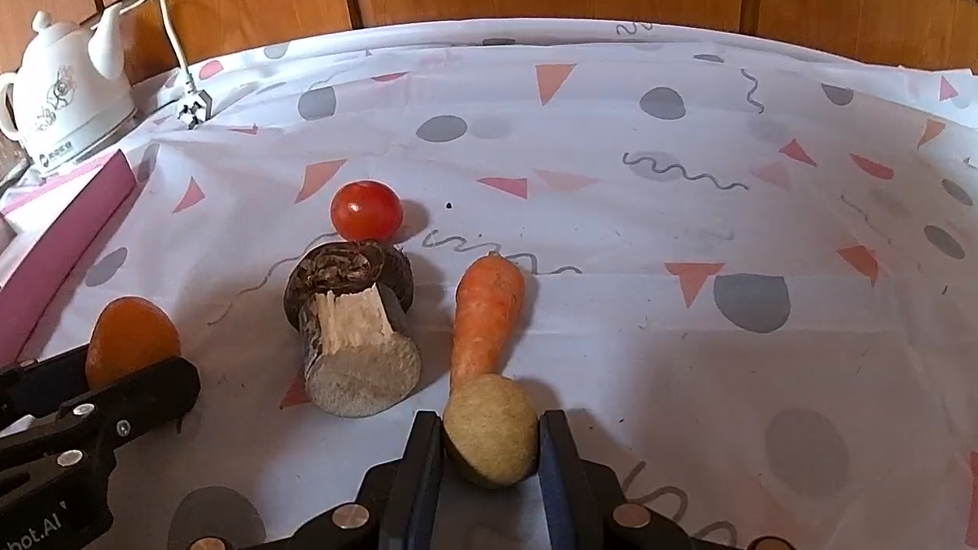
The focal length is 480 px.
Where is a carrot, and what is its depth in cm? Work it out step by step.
Position in the image: (488, 320)
Edge pixels: (453, 320), (518, 325)
Size in the image = sqrt((518 - 453)^2 + (325 - 320)^2) = 65 px
Actual size: about 1.9 cm
Depth = focal length * actual size / size in the image = 480 * 1.9 / 65 = 14.0 cm
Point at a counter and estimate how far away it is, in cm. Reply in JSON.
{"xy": [771, 192], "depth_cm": 20.7}
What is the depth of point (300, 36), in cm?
42.6
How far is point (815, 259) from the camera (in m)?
0.167
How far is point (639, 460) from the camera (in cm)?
11.6
